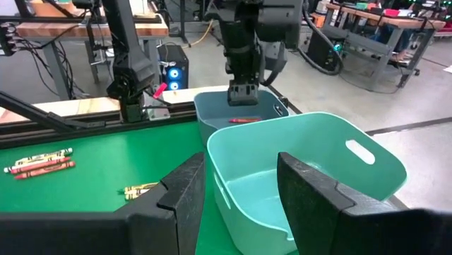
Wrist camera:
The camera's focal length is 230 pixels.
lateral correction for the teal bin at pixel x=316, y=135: right
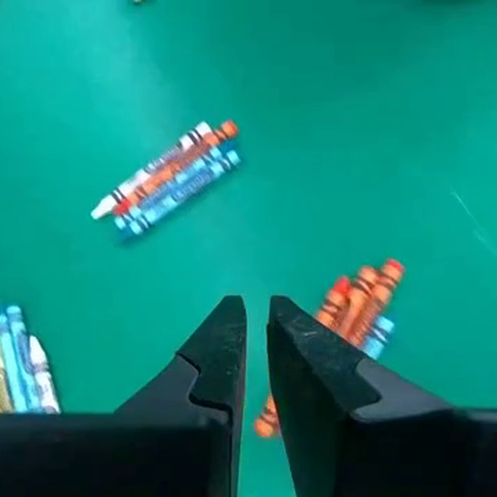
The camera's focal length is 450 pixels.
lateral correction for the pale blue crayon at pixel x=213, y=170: left
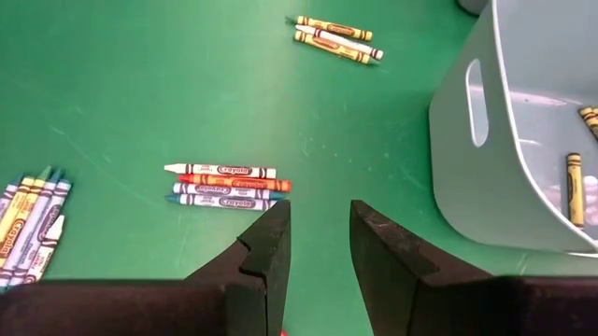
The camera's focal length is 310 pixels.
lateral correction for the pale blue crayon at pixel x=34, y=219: left
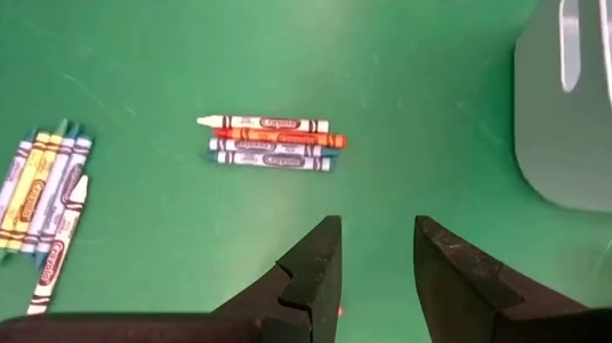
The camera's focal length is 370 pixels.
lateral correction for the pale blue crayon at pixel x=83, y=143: left
